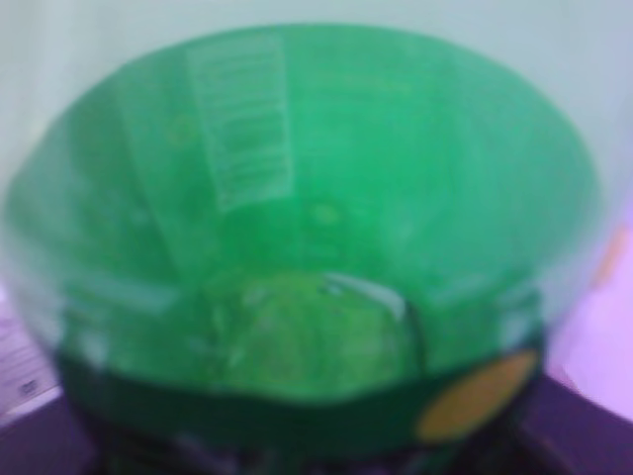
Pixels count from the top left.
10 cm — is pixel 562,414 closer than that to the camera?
yes

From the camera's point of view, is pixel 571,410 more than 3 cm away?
yes

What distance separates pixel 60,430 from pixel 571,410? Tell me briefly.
roughly 7 cm

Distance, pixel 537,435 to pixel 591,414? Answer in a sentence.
I get 1 cm.

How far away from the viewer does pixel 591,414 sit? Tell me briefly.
7 cm.

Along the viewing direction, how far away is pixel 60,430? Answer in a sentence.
It's roughly 6 cm from the lens.

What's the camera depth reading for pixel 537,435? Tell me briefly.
Roughly 6 cm from the viewpoint.

